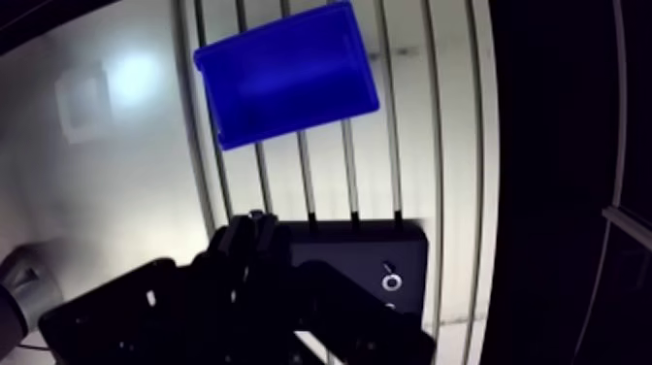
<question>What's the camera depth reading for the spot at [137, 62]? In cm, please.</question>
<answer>38.3</answer>
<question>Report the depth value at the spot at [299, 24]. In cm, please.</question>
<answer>31.3</answer>
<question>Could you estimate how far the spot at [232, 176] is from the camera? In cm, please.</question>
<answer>42.8</answer>
